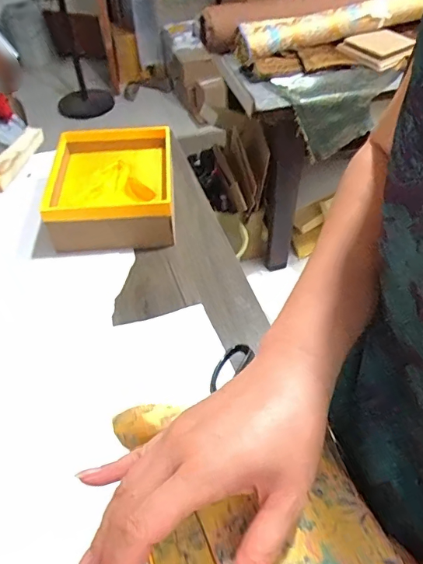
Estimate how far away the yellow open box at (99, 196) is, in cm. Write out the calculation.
Edges: (42, 196), (173, 196)
Physical size ≈ 24.0 cm
Apparent size = 173 − 42 = 131 px
Focal length ≈ 440 px
Depth = focal length × physical size ÷ apparent size = 440 × 24.0 ÷ 131 = 80.6 cm
